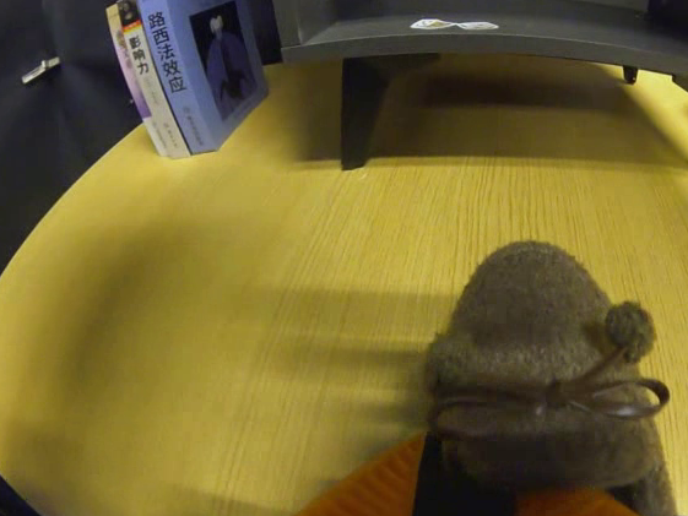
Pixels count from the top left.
1. Give me the direct distance from the pale yellow wood-grain tabletop at (162, 303) to the surface at (214, 132). (in centimetres) Round it. Just the number.
23
2. What distance is the pale yellow wood-grain tabletop at (162, 303) from the camera at? (in centimetres) Round it. Just the number.
28
3. Distance of the surface at (185, 121) relative to the surface at (184, 463)? (in centimetres) Round it. Just the number.
37
4. nearer the camera? the surface at (214, 132) or the surface at (158, 72)
surface at (158, 72)
